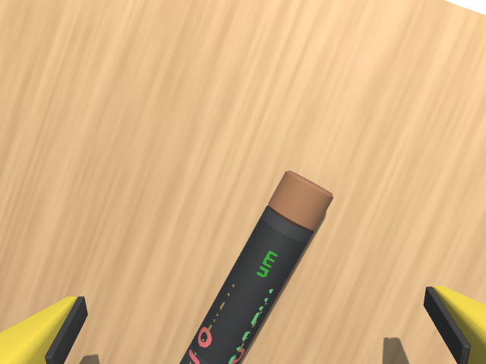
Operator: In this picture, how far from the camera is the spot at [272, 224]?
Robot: Approximately 148 mm.
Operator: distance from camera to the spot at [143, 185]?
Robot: Approximately 168 mm.
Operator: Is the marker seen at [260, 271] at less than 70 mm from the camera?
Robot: No.
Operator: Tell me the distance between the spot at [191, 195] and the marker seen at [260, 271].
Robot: Approximately 40 mm.
